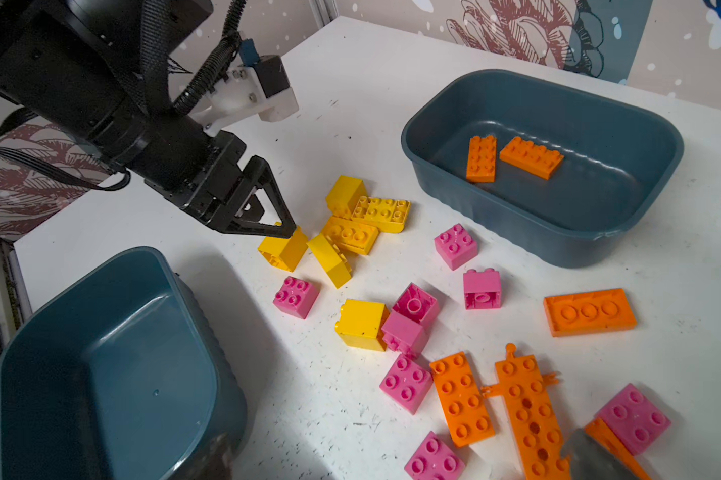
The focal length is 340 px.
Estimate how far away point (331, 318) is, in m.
0.34
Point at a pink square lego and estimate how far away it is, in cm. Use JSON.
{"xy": [435, 468], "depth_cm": 24.1}
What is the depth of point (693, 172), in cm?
35.1
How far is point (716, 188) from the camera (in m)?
0.34
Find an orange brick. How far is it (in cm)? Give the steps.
Pixel: (601, 310)
Endpoints: (588, 293), (592, 332)
Span in pixels = sqrt((592 - 588)^2 + (332 - 293)^2) = 39 px
True span: about 3.3 cm
Distance from the camera = focal length * true span / span in pixels = 340 * 3.3 / 39 = 28.8 cm
